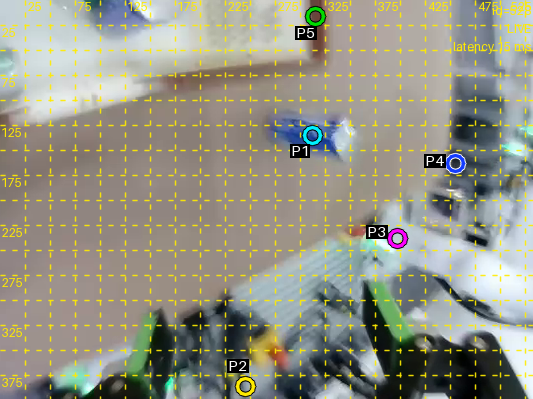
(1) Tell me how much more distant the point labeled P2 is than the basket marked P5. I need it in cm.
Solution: around 59.9 cm
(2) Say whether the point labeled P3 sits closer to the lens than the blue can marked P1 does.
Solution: no
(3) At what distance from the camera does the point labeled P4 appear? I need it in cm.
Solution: around 270.1 cm
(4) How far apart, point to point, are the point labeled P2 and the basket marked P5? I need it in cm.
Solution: around 89.0 cm
